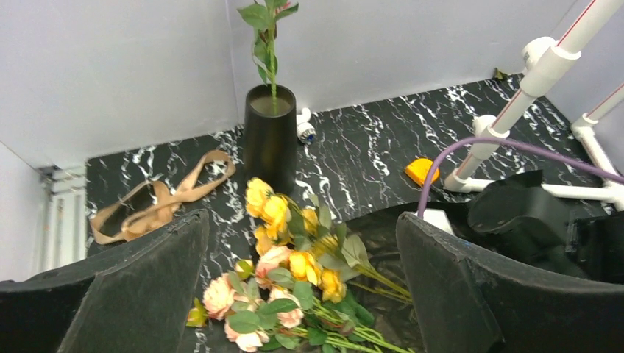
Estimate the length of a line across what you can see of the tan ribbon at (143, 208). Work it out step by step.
Actual size ≈ 26.6 cm
Endpoints: (94, 233), (232, 164)
Size in pixels = √((232 − 94)² + (233 − 164)²) = 154 px
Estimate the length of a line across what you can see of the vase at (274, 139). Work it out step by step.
Actual size ≈ 8.3 cm
Endpoints: (243, 139), (296, 139)
Size in pixels = 296 − 243 = 53 px
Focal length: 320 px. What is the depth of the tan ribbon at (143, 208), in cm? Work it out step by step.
Distance from the camera = focal length × actual size ÷ size in pixels = 320 × 26.6 ÷ 154 = 55.3 cm
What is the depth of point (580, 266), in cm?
28.4
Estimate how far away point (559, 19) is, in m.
0.757
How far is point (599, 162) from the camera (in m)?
0.702
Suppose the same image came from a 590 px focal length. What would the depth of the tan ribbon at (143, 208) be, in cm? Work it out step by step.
Distance from the camera = focal length × actual size ÷ size in pixels = 590 × 26.6 ÷ 154 = 101.9 cm
